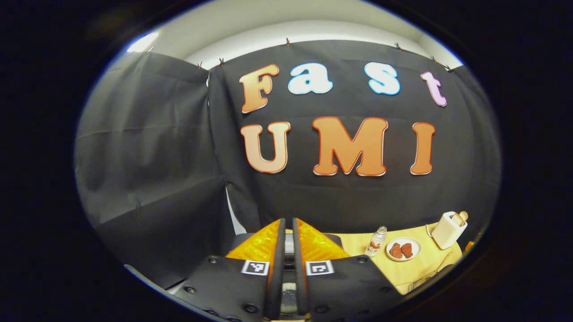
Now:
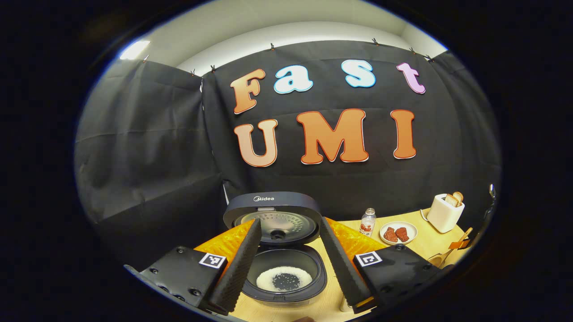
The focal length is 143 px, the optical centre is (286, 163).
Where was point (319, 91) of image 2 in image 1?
[339, 95]
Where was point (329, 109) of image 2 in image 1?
[349, 116]
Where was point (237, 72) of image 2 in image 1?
[248, 67]
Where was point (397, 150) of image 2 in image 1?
[414, 165]
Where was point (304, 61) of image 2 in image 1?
[323, 60]
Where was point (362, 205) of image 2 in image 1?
[372, 219]
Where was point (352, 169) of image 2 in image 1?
[366, 182]
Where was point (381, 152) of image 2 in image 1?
[398, 167]
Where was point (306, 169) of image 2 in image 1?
[317, 180]
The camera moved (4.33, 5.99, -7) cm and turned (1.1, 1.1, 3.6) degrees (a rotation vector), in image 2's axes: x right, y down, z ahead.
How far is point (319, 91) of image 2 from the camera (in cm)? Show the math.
In image 1: (339, 95)
Lens distortion: too large to triangulate
Estimated depth ~ 67.9 cm
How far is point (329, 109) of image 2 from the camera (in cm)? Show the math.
In image 1: (349, 116)
Lens distortion: too large to triangulate
Estimated depth ~ 67.0 cm
